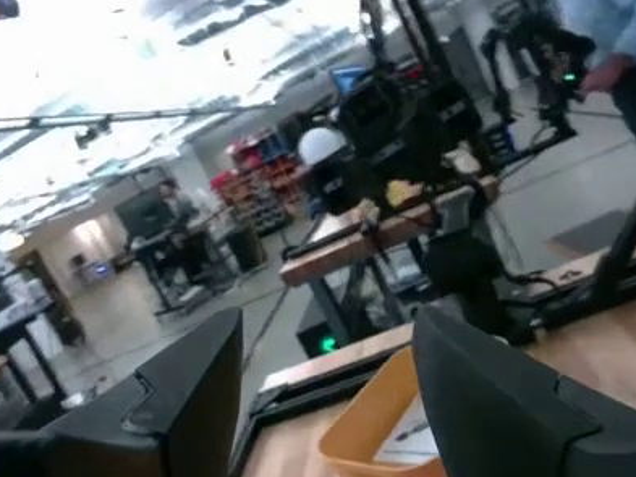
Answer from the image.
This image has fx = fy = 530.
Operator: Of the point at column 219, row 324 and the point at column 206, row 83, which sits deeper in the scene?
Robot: the point at column 206, row 83
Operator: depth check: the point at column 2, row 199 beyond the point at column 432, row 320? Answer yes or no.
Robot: yes
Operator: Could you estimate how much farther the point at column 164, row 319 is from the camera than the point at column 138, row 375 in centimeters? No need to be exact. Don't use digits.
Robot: five hundred twenty-two centimetres
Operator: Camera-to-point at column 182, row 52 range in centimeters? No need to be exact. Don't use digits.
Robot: four hundred eighty-four centimetres
